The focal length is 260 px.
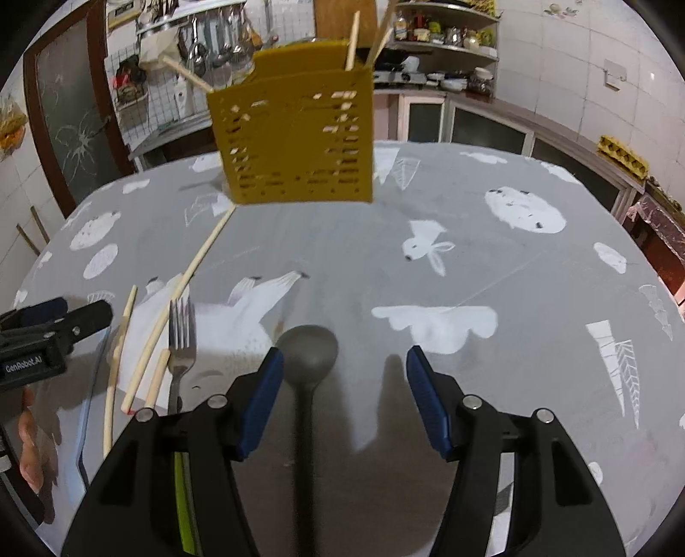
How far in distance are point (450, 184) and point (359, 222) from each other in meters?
0.131

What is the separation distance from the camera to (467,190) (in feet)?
0.855

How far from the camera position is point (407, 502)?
8.6cm

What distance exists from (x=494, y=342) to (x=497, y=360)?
0.042ft

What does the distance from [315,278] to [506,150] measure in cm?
129.1

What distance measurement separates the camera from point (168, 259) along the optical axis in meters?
0.208

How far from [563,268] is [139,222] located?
478 mm

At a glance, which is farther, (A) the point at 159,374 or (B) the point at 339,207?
(B) the point at 339,207

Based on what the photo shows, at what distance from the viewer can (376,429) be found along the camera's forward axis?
4.46 inches

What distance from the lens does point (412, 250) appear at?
0.198 metres

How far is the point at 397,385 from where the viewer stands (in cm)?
12.9

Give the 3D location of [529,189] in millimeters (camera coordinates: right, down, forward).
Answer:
(249, -123, 273)

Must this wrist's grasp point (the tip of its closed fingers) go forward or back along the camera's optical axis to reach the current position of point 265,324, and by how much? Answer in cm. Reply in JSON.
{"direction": "forward", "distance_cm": 2.9}

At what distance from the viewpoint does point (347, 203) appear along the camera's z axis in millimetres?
249

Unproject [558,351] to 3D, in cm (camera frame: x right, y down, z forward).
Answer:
(14.4, 4.7, 12.8)

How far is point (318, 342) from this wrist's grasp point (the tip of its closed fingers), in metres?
0.024

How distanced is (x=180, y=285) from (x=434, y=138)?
4.984 feet

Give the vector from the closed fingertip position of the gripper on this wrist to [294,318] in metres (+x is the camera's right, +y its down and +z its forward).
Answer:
(-0.031, -0.014, 0.031)

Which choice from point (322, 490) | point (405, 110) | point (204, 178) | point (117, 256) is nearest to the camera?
point (322, 490)

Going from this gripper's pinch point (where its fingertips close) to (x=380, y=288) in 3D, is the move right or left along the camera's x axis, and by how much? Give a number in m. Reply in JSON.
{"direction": "right", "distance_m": 0.024}

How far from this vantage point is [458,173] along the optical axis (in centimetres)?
28.9

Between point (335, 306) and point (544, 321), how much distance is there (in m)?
0.149

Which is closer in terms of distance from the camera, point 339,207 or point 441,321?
point 441,321

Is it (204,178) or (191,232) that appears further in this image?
(204,178)

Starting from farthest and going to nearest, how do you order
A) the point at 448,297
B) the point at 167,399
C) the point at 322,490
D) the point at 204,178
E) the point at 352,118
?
the point at 204,178
the point at 352,118
the point at 448,297
the point at 167,399
the point at 322,490

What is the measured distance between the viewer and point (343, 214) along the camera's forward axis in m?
0.235

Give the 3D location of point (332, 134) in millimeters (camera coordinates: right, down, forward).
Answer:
(-9, -128, 206)
